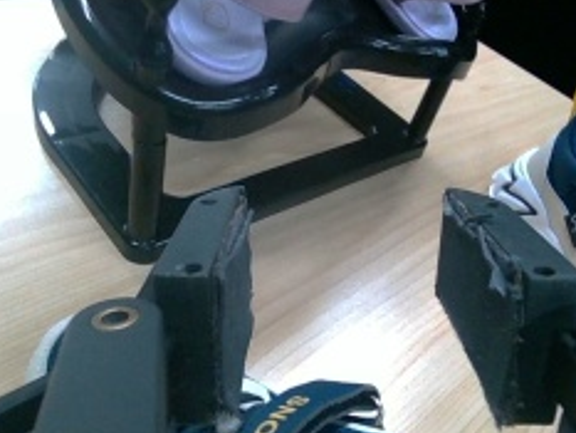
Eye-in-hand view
closer: point <263, 374> or point <572, 191> = Point <263, 374>.
larger camera distance the black rack at <161, 129> or point <191, 169> = Point <191, 169>.
farther target (point <302, 196>, point <184, 285>) = Point <302, 196>.
Distance (point <572, 191>, the black rack at <161, 129>) = 10.2 inches.
